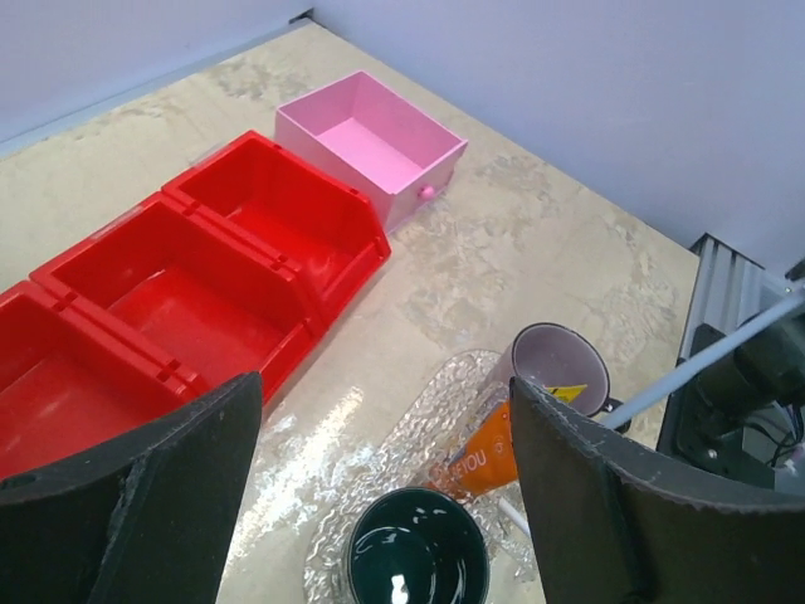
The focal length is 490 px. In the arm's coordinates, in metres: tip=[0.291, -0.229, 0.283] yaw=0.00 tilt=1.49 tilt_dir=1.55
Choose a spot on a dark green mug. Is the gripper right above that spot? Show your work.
Dark green mug: pixel (415, 546)
Going straight down, the gripper lands at: (311, 556)
Error right in the image: about 0.076 m
Error up in the image: about 0.006 m
Image right, in the arm's axes = (cos(yaw), sin(yaw)) = (cos(0.00), sin(0.00)) = (1.000, 0.000)
Image up, in the arm's axes = (-sin(yaw), cos(yaw)) = (0.000, 1.000)
Move = error right * image right + error up * image up = 0.076 * (1.000, 0.000) + 0.006 * (0.000, 1.000) = (0.076, 0.006) m
Goal = tip + move = (0.291, -0.229) + (0.076, 0.006) = (0.367, -0.223) m
Distance to move = sqrt(0.076^2 + 0.006^2) = 0.076 m
Lined up (within 0.02 m)? 0.076 >= 0.02, so no
